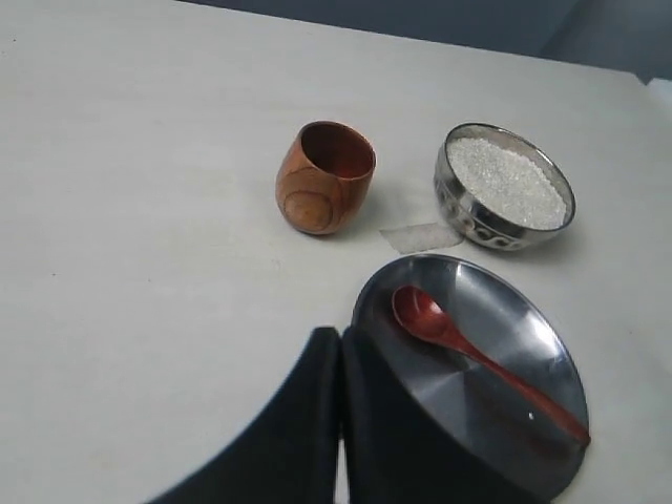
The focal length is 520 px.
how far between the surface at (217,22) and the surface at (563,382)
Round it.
About 0.51 metres.
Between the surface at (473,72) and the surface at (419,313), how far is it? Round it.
Just about 0.45 metres.
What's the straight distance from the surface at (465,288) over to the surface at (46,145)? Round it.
It's about 0.36 metres.
